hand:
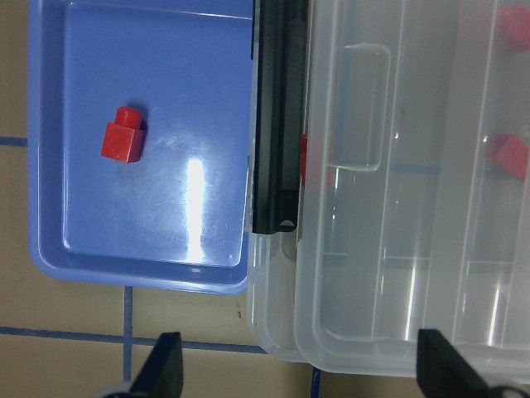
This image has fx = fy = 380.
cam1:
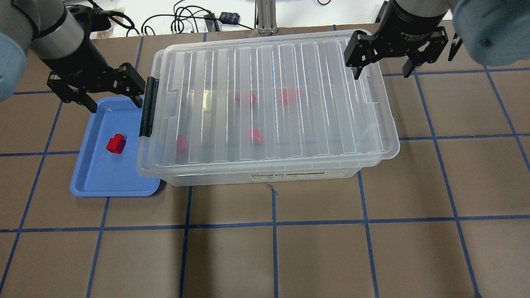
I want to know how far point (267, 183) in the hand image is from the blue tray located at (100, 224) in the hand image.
~11 in

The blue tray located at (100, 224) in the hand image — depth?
~18 in

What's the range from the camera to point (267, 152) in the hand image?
~11 in

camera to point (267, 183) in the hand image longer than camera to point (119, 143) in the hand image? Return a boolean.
False

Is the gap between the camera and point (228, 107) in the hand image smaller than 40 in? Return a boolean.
True

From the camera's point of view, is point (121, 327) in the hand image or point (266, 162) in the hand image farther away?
Point (121, 327) in the hand image

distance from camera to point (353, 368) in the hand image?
~12 in

